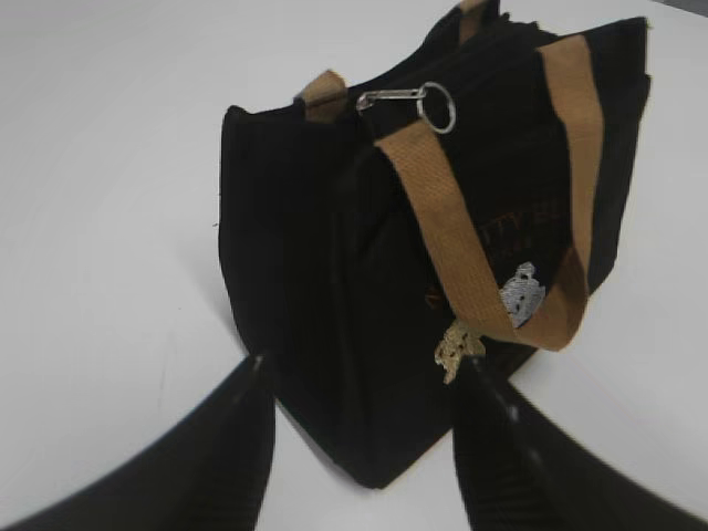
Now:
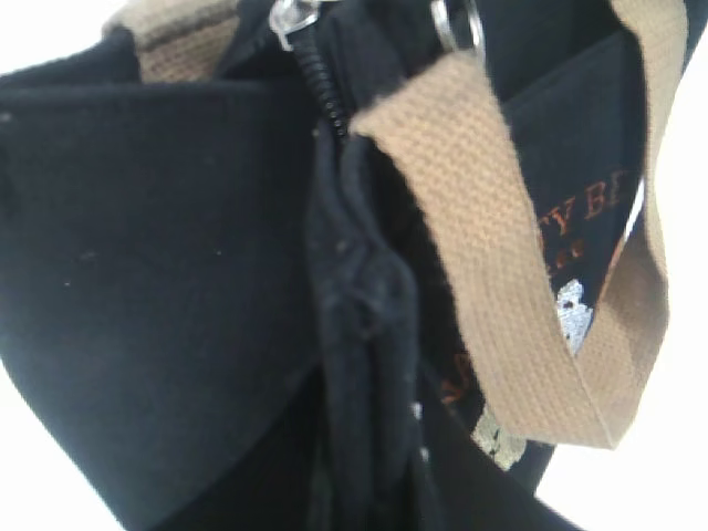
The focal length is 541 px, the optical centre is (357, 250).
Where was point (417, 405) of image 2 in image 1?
on the gripper
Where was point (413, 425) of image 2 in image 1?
on the gripper
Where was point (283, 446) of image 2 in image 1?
on the gripper
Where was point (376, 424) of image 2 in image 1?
moved
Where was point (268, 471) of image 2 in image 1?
on the gripper
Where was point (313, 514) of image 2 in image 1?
on the gripper
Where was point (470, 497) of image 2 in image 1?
on the gripper
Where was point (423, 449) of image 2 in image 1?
on the gripper
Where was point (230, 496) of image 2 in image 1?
on the gripper
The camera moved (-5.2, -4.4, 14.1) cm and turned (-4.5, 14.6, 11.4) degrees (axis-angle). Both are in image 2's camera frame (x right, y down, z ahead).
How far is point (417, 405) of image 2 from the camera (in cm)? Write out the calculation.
In image 1: it moves with the camera, so can't triangulate
Depth ≈ 9.2 cm
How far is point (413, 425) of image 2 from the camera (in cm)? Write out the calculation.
In image 1: it moves with the camera, so can't triangulate
Depth ≈ 8.7 cm
